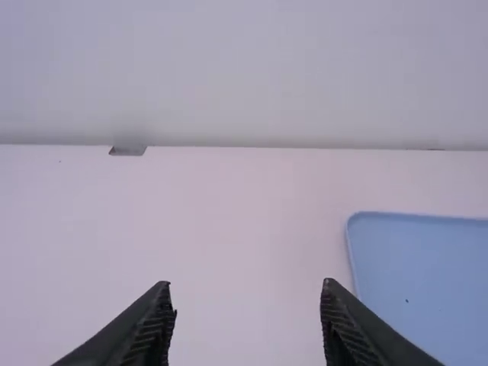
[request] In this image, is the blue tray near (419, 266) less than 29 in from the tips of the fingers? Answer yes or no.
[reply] yes
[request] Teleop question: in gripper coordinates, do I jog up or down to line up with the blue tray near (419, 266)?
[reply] down
